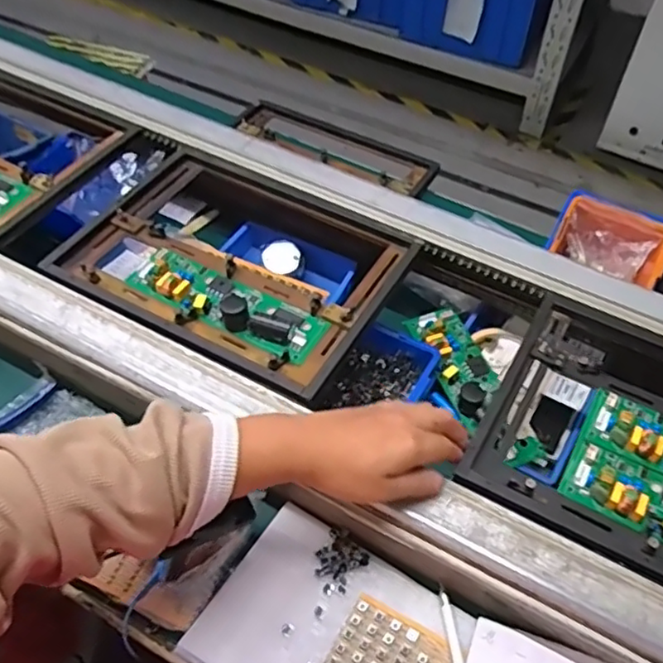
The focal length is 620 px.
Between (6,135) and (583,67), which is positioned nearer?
(6,135)

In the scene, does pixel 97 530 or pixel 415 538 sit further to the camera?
pixel 415 538

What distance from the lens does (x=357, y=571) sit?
460 millimetres

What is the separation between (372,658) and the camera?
16.50 inches

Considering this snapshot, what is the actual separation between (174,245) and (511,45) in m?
1.836

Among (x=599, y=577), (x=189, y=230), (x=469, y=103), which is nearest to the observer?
(x=599, y=577)

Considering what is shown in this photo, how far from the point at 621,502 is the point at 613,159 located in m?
2.019

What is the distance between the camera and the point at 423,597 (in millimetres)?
447

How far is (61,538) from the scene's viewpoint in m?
0.333

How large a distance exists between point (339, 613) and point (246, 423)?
16.7 cm

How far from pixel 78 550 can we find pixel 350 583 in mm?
205

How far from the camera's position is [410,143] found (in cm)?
232.9

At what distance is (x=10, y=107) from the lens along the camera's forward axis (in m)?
0.929

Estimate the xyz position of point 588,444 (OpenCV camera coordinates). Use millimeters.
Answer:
(211, 94, 484)

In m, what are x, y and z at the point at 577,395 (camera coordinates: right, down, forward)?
(0.246, 0.066, 0.595)

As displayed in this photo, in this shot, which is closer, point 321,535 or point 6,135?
point 321,535

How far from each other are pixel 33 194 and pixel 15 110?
31.8cm

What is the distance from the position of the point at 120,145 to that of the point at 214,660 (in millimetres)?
579

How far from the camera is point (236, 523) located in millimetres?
416

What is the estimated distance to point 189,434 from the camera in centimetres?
37.4

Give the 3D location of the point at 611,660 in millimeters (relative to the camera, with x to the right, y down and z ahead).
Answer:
(190, 224, 385)

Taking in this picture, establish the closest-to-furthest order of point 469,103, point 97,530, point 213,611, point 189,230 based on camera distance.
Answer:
point 97,530, point 213,611, point 189,230, point 469,103
